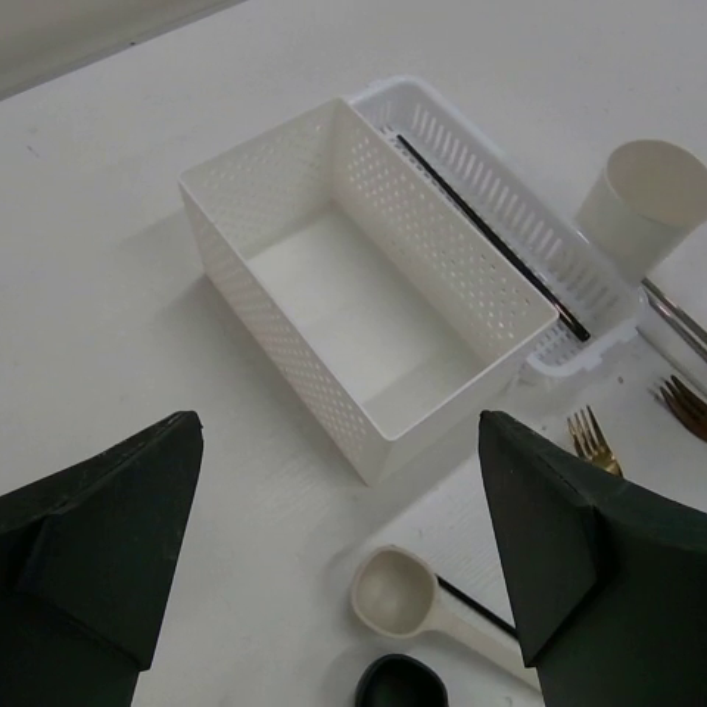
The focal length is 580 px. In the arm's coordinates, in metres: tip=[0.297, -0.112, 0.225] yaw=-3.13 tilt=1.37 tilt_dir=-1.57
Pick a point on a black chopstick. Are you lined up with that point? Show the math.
Black chopstick: at (570, 317)
Where the gripper would land if it went straight down: (329, 558)
Gap right in the image ≈ 0.170 m
Gap up in the image ≈ 0.163 m
Image right, in the arm's axes = (cos(yaw), sin(yaw)) = (cos(-3.13), sin(-3.13)) = (-1.000, -0.012)
Image up, in the arm's axes = (-sin(yaw), cos(yaw)) = (0.012, -1.000)
Move = gap right · image right + gap up · image up = 0.170 · (-1.000, -0.012) + 0.163 · (0.012, -1.000) = (-0.168, -0.165) m
New position = tip + move = (0.297, -0.112) + (-0.168, -0.165) = (0.129, -0.277) m
Length of the move = √((-0.168)² + (-0.165)²) = 0.235 m
Lined up (within 0.02 m)? 0.235 ≥ 0.02, so no
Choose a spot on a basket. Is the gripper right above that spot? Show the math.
Basket: at (401, 103)
Where the gripper would land if it went straight down: (329, 558)
Gap right in the image ≈ 0.052 m
Gap up in the image ≈ 0.349 m
Image right, in the arm's axes = (cos(yaw), sin(yaw)) = (cos(-3.13), sin(-3.13)) = (-1.000, -0.012)
Image up, in the arm's axes = (-sin(yaw), cos(yaw)) = (0.012, -1.000)
Move = gap right · image right + gap up · image up = 0.052 · (-1.000, -0.012) + 0.349 · (0.012, -1.000) = (-0.048, -0.350) m
New position = tip + move = (0.297, -0.112) + (-0.048, -0.350) = (0.249, -0.462) m
Length of the move = √((-0.048)² + (-0.350)²) = 0.353 m
Lined up (within 0.02 m)? 0.353 ≥ 0.02, so no
